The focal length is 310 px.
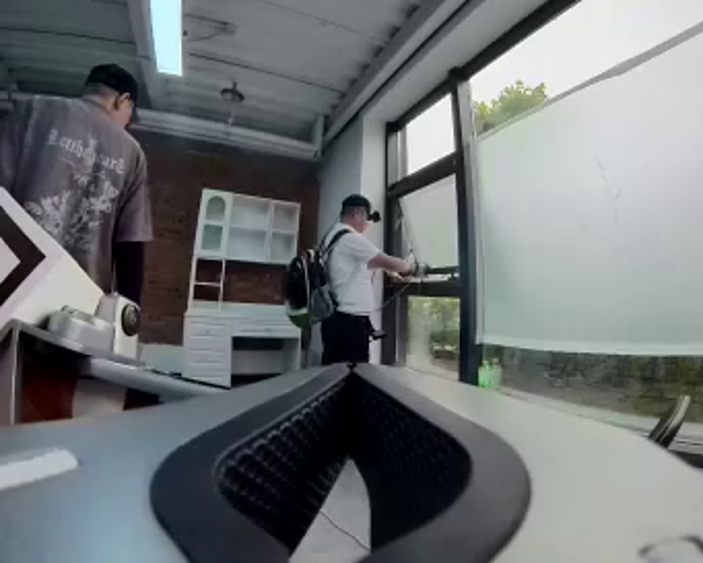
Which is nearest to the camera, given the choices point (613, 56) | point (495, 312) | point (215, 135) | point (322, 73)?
point (613, 56)

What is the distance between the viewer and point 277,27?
168.2 centimetres

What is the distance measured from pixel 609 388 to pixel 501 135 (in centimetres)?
135.5

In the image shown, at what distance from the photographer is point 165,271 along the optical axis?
2.679 meters

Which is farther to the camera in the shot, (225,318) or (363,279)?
(225,318)

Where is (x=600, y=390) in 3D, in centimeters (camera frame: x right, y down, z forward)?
(102.4, 49.8, 110.5)

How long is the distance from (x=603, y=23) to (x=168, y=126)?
329.8cm

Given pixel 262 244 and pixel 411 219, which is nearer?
pixel 411 219

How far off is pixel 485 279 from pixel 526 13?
4.962 ft

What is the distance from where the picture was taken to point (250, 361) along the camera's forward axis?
293.2 cm

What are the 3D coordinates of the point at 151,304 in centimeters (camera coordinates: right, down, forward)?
(-182.6, 26.2, 264.0)

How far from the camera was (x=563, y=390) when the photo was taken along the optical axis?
4.149 feet

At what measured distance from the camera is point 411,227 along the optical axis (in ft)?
7.627

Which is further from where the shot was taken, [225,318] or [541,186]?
[225,318]

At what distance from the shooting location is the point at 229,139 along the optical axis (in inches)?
105.64

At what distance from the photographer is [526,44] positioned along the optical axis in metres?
1.282

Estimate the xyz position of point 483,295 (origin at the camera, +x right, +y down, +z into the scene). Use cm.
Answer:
(72.9, 9.5, 167.8)

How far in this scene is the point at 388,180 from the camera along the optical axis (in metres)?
2.477

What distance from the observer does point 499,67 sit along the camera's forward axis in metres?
1.475

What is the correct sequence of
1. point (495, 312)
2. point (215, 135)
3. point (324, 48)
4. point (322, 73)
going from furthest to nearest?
point (215, 135) > point (322, 73) > point (324, 48) > point (495, 312)

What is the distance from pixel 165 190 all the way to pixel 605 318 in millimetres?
3347

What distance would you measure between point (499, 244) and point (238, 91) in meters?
2.101

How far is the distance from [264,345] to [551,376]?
240.7 centimetres
